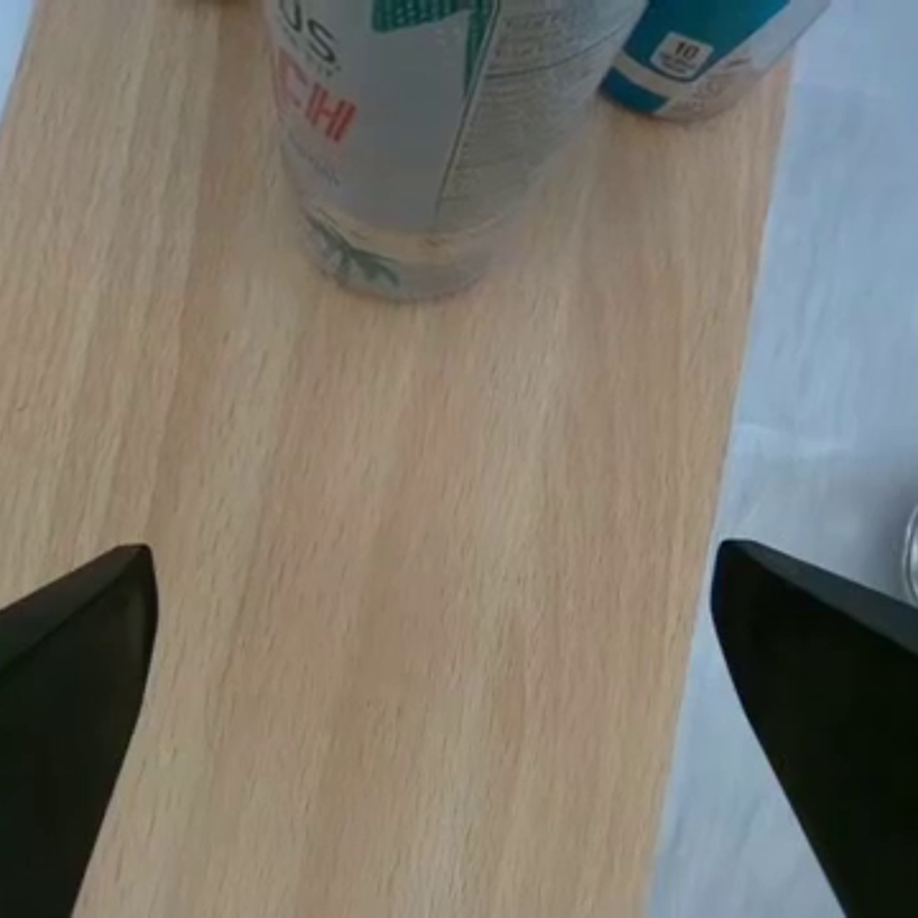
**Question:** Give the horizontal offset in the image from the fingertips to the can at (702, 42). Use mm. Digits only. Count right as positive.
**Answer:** 63

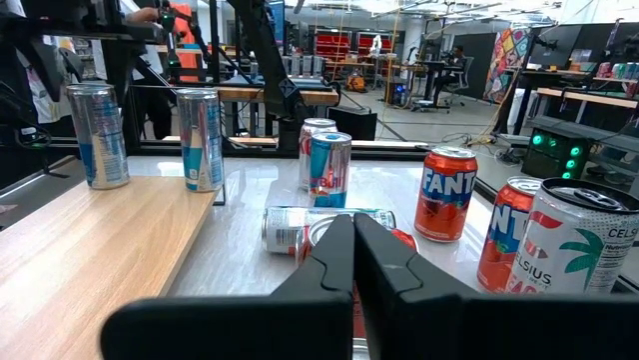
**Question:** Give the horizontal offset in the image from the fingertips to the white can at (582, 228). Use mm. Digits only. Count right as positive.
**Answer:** 151

